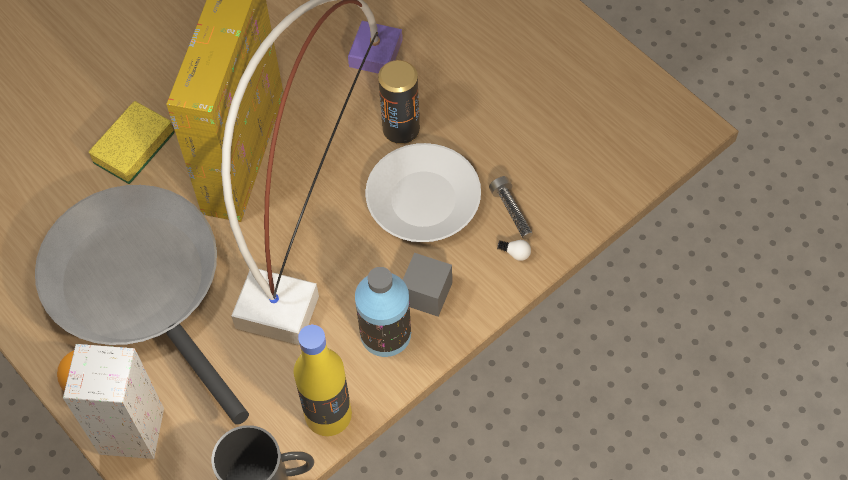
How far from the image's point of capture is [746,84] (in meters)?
2.947

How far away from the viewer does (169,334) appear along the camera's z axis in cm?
175.3

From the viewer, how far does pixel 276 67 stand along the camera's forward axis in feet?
6.267

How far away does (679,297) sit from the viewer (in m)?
2.700

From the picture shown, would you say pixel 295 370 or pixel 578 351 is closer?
pixel 295 370

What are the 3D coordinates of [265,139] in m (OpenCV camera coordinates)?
(-0.223, -0.142, 1.924)

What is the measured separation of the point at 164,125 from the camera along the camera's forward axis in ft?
6.309

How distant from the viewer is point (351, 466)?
254.2 centimetres

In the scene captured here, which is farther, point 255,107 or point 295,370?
point 255,107

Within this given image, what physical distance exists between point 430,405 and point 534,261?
822mm

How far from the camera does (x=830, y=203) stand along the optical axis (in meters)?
2.798

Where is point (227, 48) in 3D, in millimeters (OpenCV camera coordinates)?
(-244, -237, 1693)

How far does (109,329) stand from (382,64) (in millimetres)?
542

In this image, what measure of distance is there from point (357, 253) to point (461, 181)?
0.584 feet

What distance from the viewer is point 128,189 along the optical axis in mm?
1860

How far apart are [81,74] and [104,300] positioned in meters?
0.382

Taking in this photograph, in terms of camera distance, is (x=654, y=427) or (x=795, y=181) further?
(x=795, y=181)
